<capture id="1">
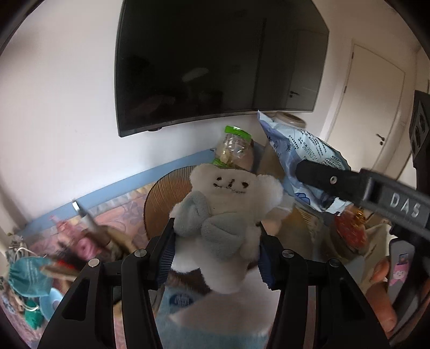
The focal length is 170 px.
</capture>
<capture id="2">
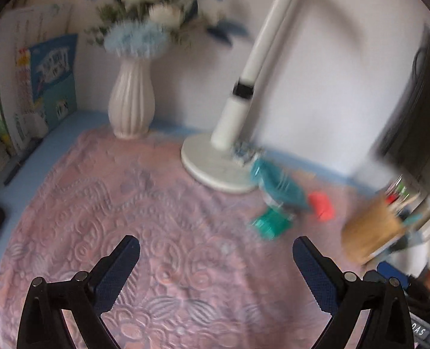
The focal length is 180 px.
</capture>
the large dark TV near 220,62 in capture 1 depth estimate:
256 millimetres
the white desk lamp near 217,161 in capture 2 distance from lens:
302 millimetres
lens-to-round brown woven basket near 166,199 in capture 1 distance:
252 millimetres
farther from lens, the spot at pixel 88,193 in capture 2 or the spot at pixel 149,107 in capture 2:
The spot at pixel 149,107 in capture 2
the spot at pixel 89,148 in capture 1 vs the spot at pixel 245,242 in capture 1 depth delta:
177 millimetres
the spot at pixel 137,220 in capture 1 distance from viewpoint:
278 millimetres
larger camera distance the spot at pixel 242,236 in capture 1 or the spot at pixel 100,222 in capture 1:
The spot at pixel 100,222 in capture 1
